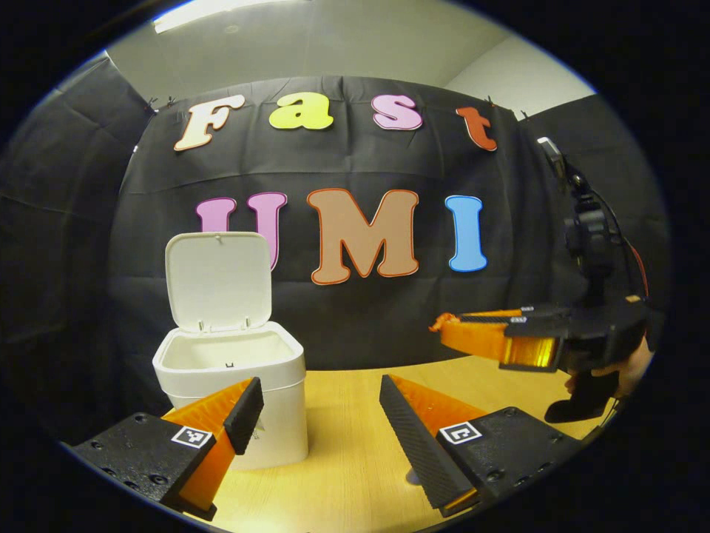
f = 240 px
Q1. Is the camera closer to the point at x=186, y=306 than to the point at x=410, y=215?
A1. Yes.

Q2. At what distance from the camera does the point at x=371, y=138 appear?
A2. 0.661 meters.

Q3. How far away from the viewer does the point at x=500, y=173 sit?
A3. 0.669 meters.

Q4. How far from the camera would you say the point at x=343, y=381 is?
A4. 0.608 meters.

Q5. the depth at the point at x=418, y=253?
A5. 0.686 meters.

